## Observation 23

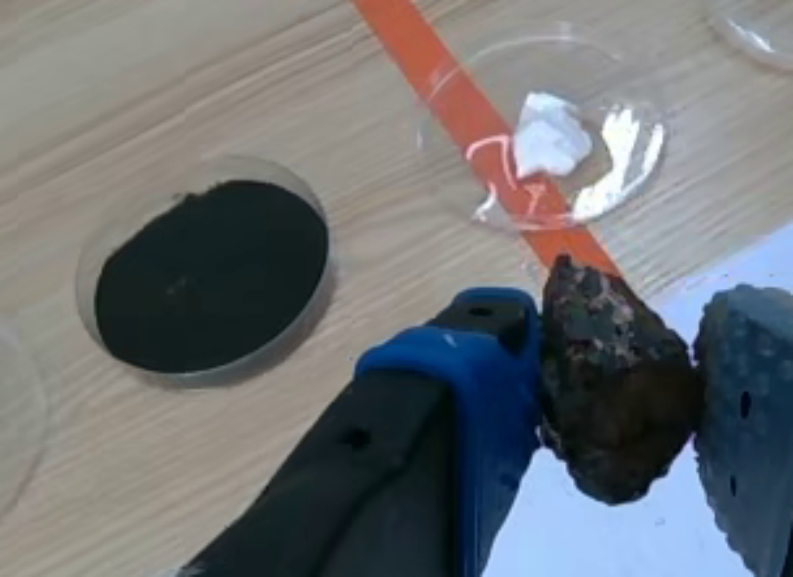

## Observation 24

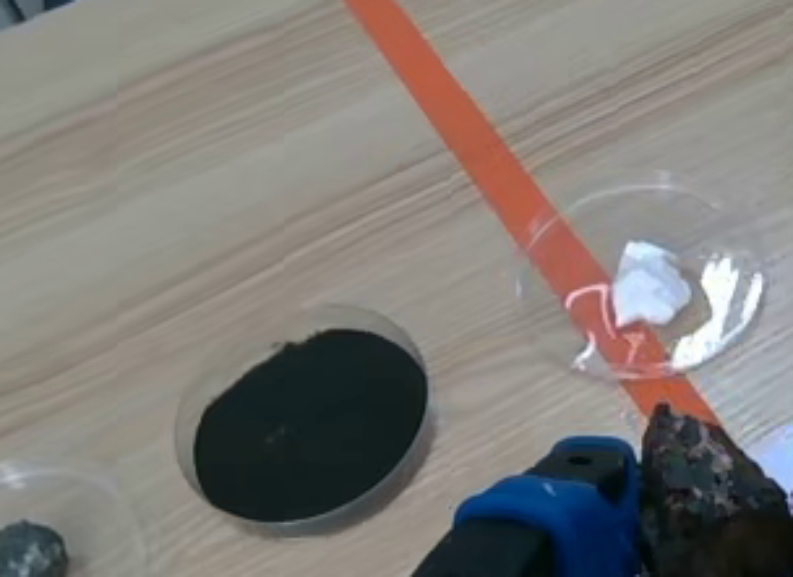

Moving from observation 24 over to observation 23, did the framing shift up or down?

down

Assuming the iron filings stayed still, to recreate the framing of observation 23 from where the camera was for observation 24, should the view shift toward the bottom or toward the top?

toward the bottom

